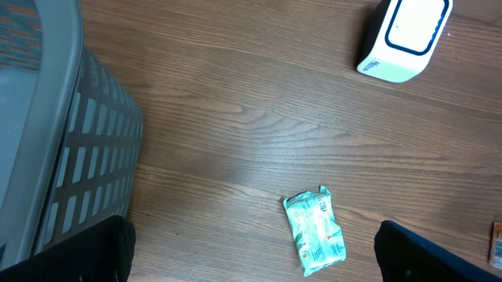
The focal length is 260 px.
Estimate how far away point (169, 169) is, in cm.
39.4
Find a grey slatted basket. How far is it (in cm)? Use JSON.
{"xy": [44, 204], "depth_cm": 13.6}
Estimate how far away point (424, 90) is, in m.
0.443
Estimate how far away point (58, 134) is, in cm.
13.6
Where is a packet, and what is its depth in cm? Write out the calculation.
Pixel: (316, 230)
Endpoints: (305, 192), (326, 265)
Span in pixels = √((326 − 305)² + (265 − 192)²) = 76 px
Actual span ≈ 11.3 cm
Depth = focal length × actual span ÷ span in pixels = 260 × 11.3 ÷ 76 = 38.7 cm
